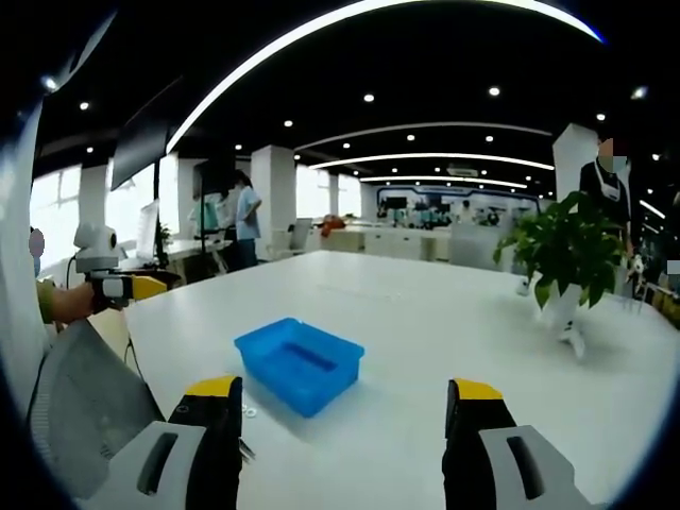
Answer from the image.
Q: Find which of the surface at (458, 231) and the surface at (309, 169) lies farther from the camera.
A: The surface at (309, 169)
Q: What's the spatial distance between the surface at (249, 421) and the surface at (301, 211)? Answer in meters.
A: 5.04 metres
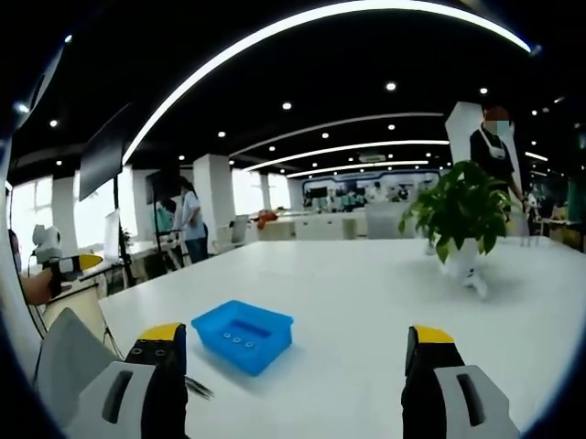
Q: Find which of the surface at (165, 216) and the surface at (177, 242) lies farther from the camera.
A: The surface at (177, 242)
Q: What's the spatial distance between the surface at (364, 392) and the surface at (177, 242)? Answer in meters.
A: 2.37 metres
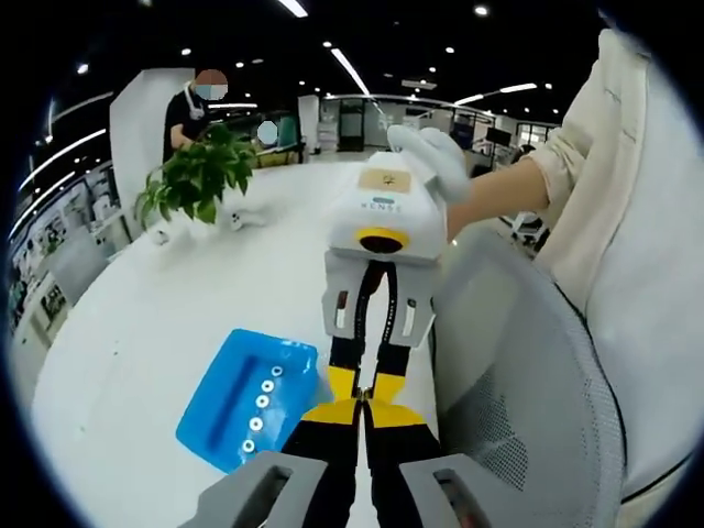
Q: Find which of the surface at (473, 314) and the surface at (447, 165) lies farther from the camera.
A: The surface at (473, 314)
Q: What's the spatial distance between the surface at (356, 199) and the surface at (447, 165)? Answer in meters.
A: 0.05 metres
